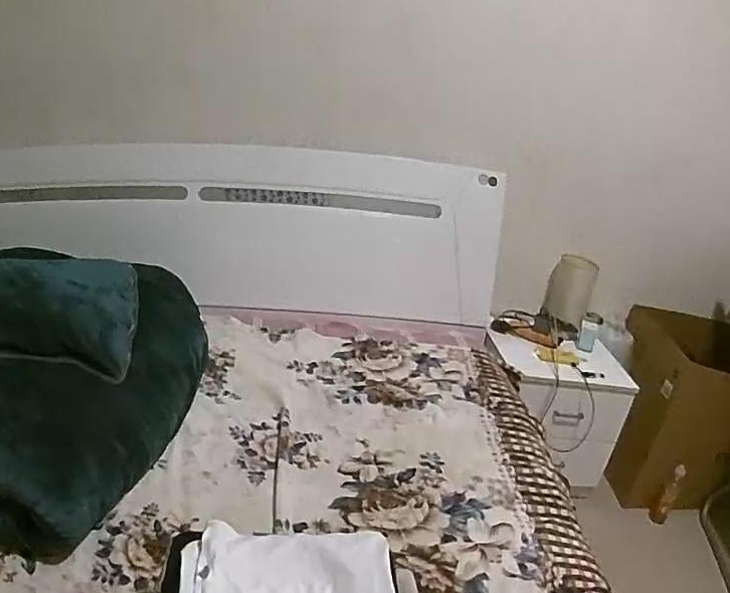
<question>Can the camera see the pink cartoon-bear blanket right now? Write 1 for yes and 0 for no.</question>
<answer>0</answer>
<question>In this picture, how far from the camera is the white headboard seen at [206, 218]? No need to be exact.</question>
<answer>1.8m</answer>
